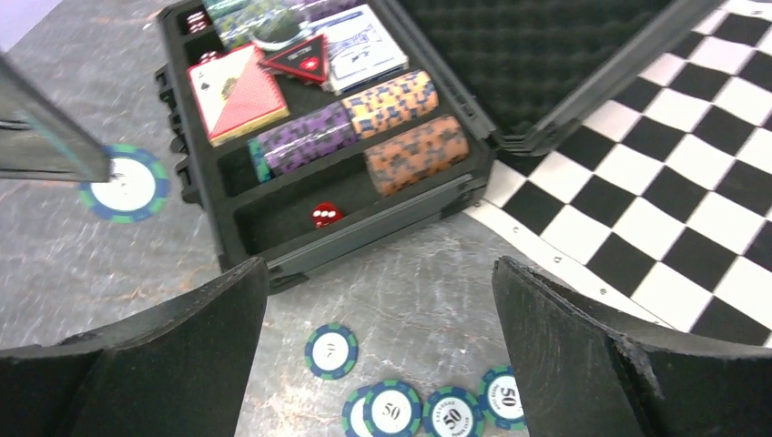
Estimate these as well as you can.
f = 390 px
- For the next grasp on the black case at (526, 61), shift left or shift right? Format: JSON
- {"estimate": "right"}
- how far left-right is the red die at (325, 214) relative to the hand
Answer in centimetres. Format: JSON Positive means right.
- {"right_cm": -4.0}
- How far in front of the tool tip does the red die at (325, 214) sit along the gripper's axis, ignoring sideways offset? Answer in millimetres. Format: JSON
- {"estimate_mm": 99}
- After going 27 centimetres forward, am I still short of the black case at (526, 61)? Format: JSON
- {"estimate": false}
